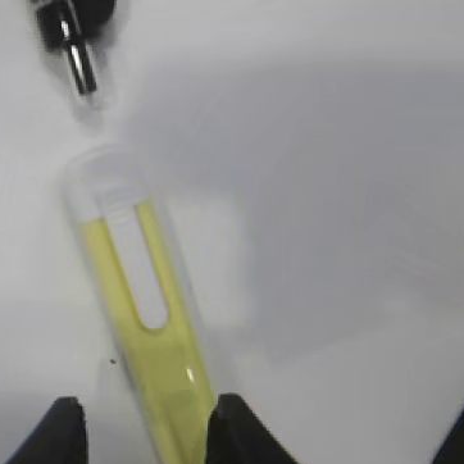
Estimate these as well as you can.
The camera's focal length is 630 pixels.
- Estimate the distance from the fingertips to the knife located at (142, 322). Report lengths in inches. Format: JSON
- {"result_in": 0.8}
